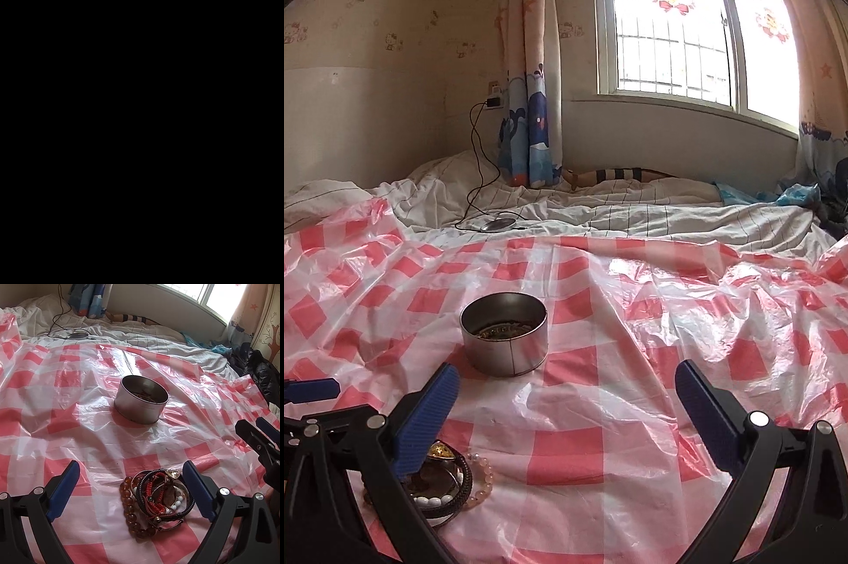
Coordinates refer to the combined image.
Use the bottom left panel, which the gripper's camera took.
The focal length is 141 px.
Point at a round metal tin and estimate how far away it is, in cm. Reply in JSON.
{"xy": [140, 400], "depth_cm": 22.1}
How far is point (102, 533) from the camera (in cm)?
10.6
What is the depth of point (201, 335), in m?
1.004
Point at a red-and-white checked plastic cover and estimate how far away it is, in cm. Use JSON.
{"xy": [40, 412], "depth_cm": 20.2}
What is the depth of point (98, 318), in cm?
69.6
